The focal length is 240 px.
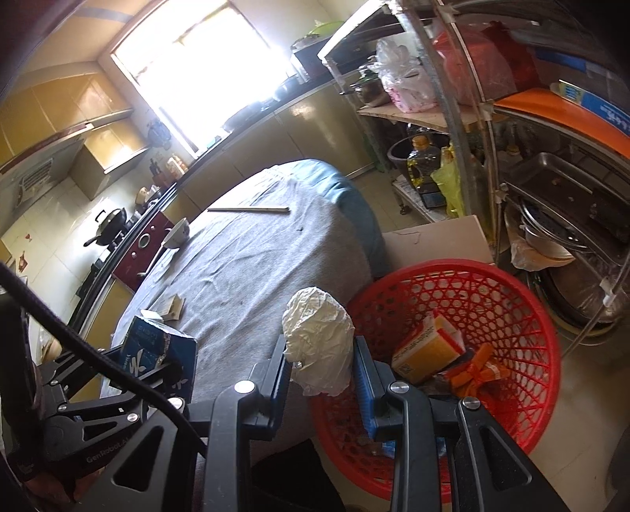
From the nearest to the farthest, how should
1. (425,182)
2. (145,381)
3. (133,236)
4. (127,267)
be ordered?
(145,381) → (425,182) → (127,267) → (133,236)

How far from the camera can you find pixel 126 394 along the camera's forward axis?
0.106 m

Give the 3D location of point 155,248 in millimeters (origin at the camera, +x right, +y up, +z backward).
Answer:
(-876, 157, -1077)

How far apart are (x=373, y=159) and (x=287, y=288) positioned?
1576 millimetres

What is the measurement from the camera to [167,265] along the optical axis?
0.666 metres

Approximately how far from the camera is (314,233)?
287 mm

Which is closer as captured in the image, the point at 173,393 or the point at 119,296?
the point at 173,393

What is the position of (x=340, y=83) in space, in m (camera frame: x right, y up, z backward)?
(0.084, 0.793, -0.751)

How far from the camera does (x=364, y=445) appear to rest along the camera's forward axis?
198mm

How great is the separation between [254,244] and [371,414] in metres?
0.351

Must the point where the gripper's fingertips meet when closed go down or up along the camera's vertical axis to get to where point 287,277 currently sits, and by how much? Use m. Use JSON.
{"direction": "up", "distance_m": 0.037}

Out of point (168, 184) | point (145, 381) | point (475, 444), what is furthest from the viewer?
point (168, 184)

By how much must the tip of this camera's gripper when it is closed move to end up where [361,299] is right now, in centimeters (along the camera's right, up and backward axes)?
(4.6, 1.2, -13.8)

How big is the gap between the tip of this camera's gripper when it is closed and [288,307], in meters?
0.030

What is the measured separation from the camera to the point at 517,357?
0.189m

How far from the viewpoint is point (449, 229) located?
420 mm

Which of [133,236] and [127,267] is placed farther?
[133,236]

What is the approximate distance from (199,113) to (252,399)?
241.9 cm

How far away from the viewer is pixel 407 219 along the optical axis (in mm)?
1129

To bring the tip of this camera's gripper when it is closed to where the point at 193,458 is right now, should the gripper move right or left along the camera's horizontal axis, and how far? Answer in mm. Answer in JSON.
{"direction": "left", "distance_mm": 42}

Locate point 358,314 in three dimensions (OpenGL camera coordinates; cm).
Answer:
(4.5, -4.1, -27.0)

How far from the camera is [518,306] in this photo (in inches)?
7.07

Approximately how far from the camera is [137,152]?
143.2cm

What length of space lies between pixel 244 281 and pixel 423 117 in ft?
1.706

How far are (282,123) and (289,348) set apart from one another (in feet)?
5.289

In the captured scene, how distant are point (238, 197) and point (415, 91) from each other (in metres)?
0.558

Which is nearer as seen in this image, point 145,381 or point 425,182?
point 145,381
